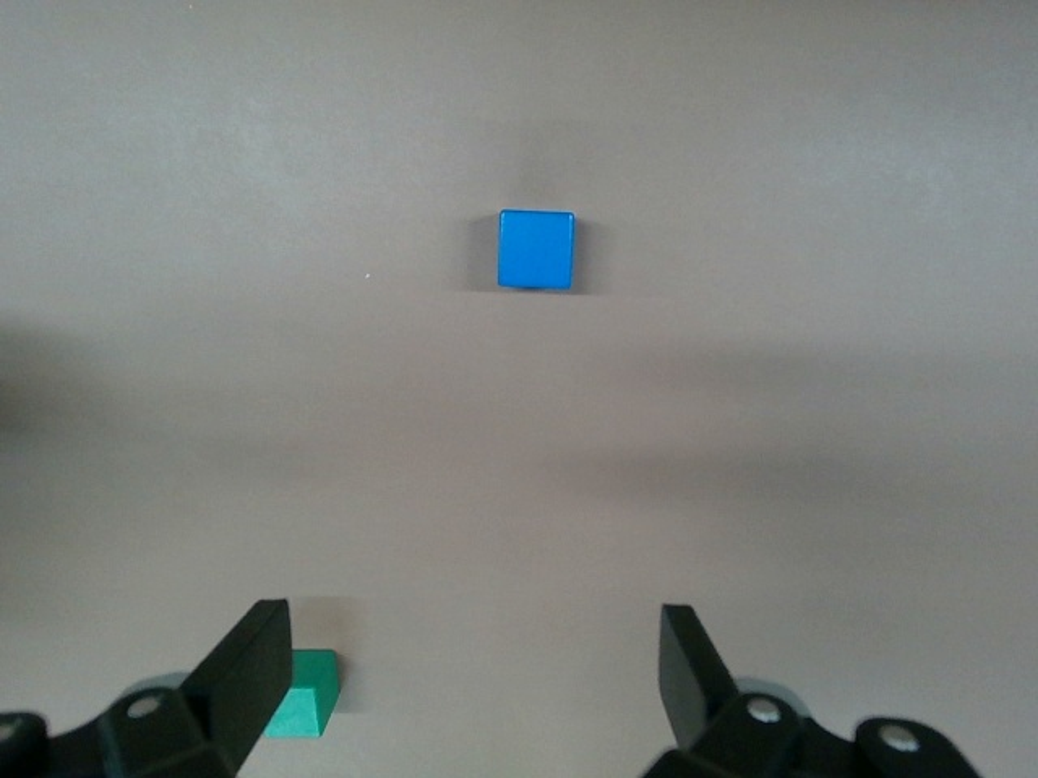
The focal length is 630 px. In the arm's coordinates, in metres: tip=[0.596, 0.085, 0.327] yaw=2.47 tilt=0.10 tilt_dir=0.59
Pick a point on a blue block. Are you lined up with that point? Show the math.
Blue block: pixel (536, 239)
Spot straight below the gripper: (517, 378)
Error right in the image ≈ 0.015 m
Error up in the image ≈ 0.104 m
Image right, in the arm's axes = (cos(yaw), sin(yaw)) = (cos(2.47), sin(2.47)) = (-0.783, 0.622)
Image up, in the arm's axes = (-sin(yaw), cos(yaw)) = (-0.622, -0.783)
Move = error right · image right + error up · image up = 0.015 · (-0.783, 0.622) + 0.104 · (-0.622, -0.783) = (-0.076, -0.072) m
Target = tip + move = (0.596, 0.085) + (-0.076, -0.072) = (0.520, 0.013) m
Distance to move = √((-0.076)² + (-0.072)²) = 0.105 m
Lined up (within 0.02 m)? 0.105 ≥ 0.02, so no
